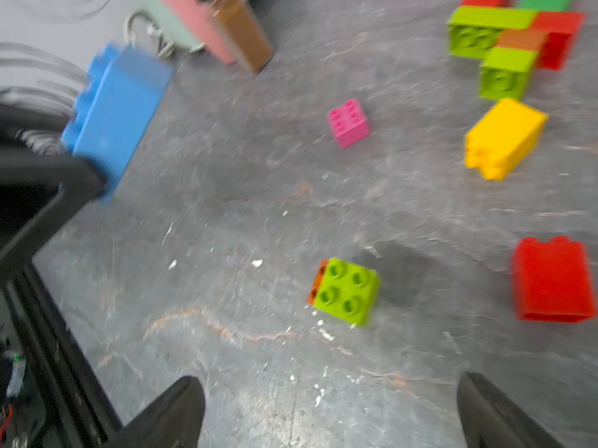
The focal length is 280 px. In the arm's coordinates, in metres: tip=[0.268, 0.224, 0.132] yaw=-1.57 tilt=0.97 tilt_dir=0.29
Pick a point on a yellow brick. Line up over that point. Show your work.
Yellow brick: pixel (500, 140)
Going straight down, the gripper lands at: (397, 382)
Offset right in the picture ~ 0.090 m
Offset up in the picture ~ 0.143 m
Picture right, in the arm's axes = (cos(yaw), sin(yaw)) = (cos(-1.57), sin(-1.57)) = (0.001, -1.000)
Picture up, in the arm's axes = (-sin(yaw), cos(yaw)) = (1.000, 0.001)
Move = offset right * picture right + offset up * picture up = 0.090 * (0.001, -1.000) + 0.143 * (1.000, 0.001) = (0.143, -0.090) m
Goal = tip + move = (0.268, 0.224) + (0.143, -0.090) = (0.411, 0.134) m
Length of the move = sqrt(0.143**2 + (-0.090)**2) = 0.169 m
Lined up to begin with (within 0.02 m)? 0.169 >= 0.02, so no
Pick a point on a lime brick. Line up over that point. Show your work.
Lime brick: pixel (350, 283)
Going straight down, the gripper lands at: (397, 382)
Offset right in the picture ~ -0.013 m
Offset up in the picture ~ 0.050 m
Picture right, in the arm's axes = (cos(yaw), sin(yaw)) = (cos(-1.57), sin(-1.57)) = (0.001, -1.000)
Picture up, in the arm's axes = (-sin(yaw), cos(yaw)) = (1.000, 0.001)
Move = offset right * picture right + offset up * picture up = -0.013 * (0.001, -1.000) + 0.050 * (1.000, 0.001) = (0.050, 0.013) m
Goal = tip + move = (0.268, 0.224) + (0.050, 0.013) = (0.318, 0.237) m
Length of the move = sqrt(0.050**2 + 0.013**2) = 0.052 m
Lined up to begin with (within 0.02 m)? 0.052 >= 0.02, so no
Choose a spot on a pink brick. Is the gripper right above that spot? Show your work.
Pink brick: pixel (348, 119)
Going straight down, the gripper lands at: (397, 382)
Offset right in the picture ~ -0.024 m
Offset up in the picture ~ 0.212 m
Picture right, in the arm's axes = (cos(yaw), sin(yaw)) = (cos(-1.57), sin(-1.57)) = (0.001, -1.000)
Picture up, in the arm's axes = (-sin(yaw), cos(yaw)) = (1.000, 0.001)
Move = offset right * picture right + offset up * picture up = -0.024 * (0.001, -1.000) + 0.212 * (1.000, 0.001) = (0.212, 0.024) m
Goal = tip + move = (0.268, 0.224) + (0.212, 0.024) = (0.480, 0.248) m
Length of the move = sqrt(0.212**2 + 0.024**2) = 0.213 m
Lined up (within 0.02 m)? 0.213 >= 0.02, so no
